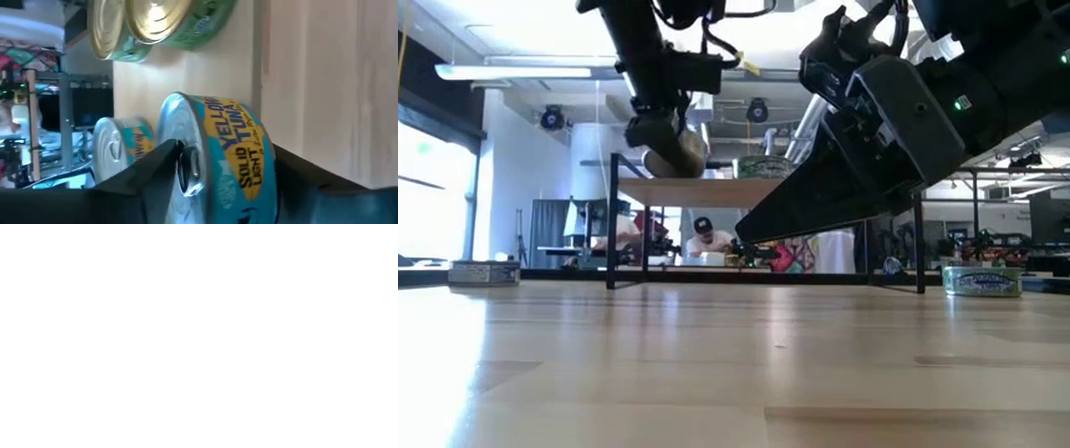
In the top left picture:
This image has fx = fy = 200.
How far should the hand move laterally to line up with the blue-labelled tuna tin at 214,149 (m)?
Left 0.005 m

